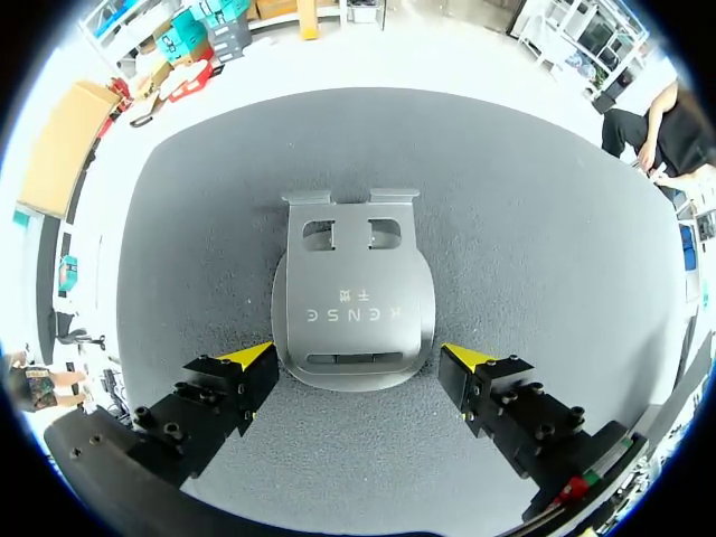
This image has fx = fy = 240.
### Report the depth value at the spot at pixel <282, 272>.
a) 77 mm
b) 118 mm
c) 32 mm
d) 50 mm
b

### Estimate depth: the phone stand at pixel <352, 295>.
a) 99 mm
b) 33 mm
c) 57 mm
a

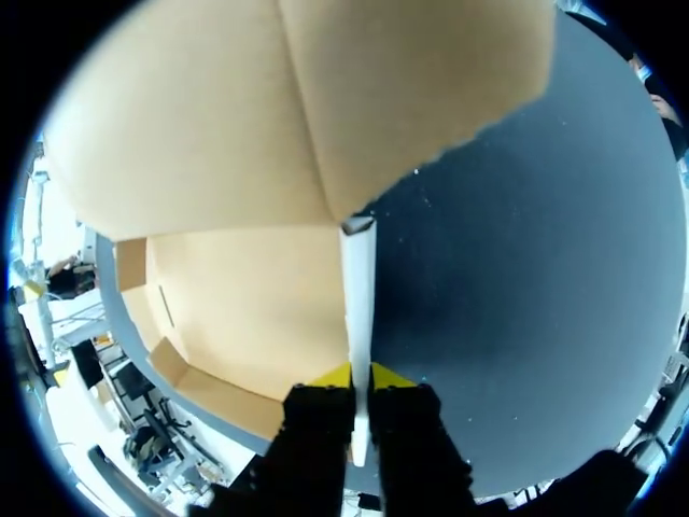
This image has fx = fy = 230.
### Report the depth value at the box floor at pixel <248, 290>.
a) 118 mm
b) 199 mm
a

### Estimate depth: the spot at pixel <285, 295>.
a) 114 mm
b) 53 mm
a

